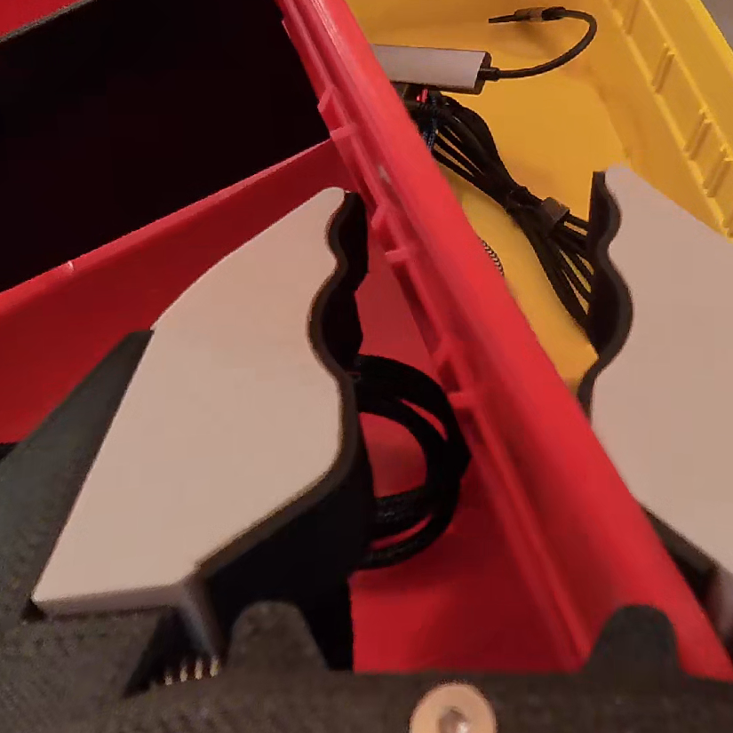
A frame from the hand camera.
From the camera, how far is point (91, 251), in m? 0.211
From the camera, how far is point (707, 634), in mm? 65
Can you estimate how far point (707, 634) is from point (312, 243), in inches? 2.8
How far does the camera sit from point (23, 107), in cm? 16.4
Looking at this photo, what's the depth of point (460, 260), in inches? 3.1
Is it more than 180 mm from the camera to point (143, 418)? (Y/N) N
